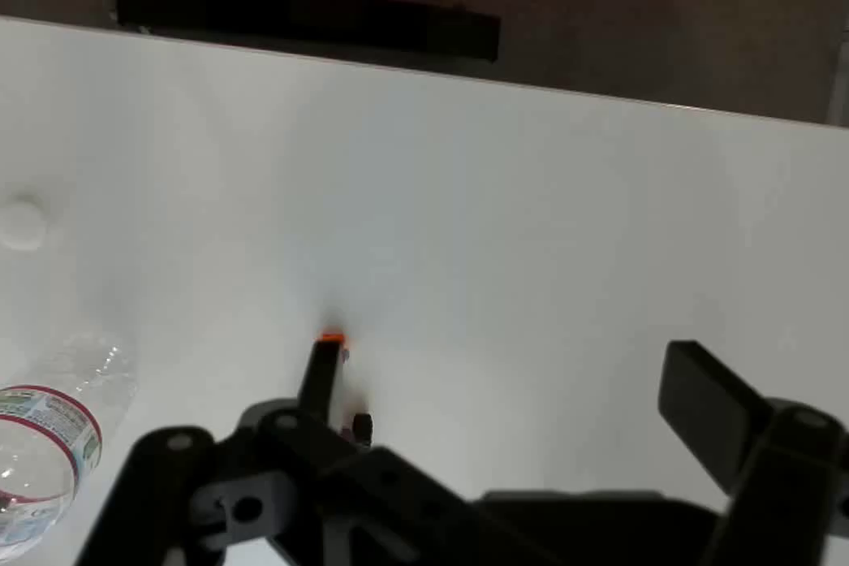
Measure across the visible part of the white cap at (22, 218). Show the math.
True size ≈ 3.5 cm
Edge pixels: (16, 250), (27, 195)
Apparent size = √((27 - 16)² + (250 - 195)²) = 56 px
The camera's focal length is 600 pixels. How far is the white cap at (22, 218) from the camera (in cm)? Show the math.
Distance = focal length · true size / apparent size = 600 · 3.5 / 56 = 37.5 cm
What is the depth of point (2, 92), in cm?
35.3
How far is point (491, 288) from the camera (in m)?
0.427
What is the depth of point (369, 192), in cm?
39.9
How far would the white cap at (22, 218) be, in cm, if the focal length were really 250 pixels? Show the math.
Distance = focal length · true size / apparent size = 250 · 3.5 / 56 = 15.6 cm
